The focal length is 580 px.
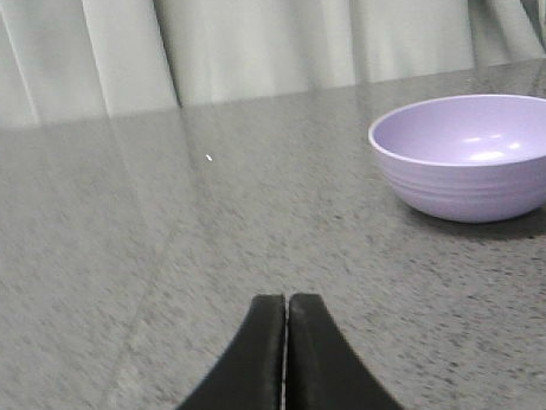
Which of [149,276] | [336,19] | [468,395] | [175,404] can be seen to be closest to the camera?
[468,395]

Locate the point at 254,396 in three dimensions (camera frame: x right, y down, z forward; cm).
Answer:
(-0.3, 2.6, 8.0)

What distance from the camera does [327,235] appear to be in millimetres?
394

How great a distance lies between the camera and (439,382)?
263 mm

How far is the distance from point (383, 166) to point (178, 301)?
0.16 m

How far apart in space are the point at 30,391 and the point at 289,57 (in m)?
0.54

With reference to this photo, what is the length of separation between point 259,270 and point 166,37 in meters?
0.47

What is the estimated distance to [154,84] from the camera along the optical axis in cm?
75.6

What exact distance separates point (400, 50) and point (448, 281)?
470 mm

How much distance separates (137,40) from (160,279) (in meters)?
0.45

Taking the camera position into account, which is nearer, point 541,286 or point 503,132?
point 541,286

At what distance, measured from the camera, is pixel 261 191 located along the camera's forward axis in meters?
0.47

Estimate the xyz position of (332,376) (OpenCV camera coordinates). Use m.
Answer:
(0.009, 0.025, 0.085)

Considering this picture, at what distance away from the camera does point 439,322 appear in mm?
298

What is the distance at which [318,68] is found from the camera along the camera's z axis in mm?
742

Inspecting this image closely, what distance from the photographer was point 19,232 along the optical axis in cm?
47.0

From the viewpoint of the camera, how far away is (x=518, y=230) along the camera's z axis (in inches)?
14.47

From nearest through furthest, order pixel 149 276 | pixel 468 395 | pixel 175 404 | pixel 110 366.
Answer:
pixel 468 395 < pixel 175 404 < pixel 110 366 < pixel 149 276

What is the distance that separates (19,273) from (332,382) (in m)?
0.37

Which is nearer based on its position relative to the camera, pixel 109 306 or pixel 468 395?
pixel 468 395

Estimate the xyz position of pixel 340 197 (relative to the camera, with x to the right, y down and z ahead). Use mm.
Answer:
(51, -6, 442)

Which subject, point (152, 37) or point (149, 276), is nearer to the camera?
point (149, 276)

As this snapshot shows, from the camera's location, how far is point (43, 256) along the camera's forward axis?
0.42 m
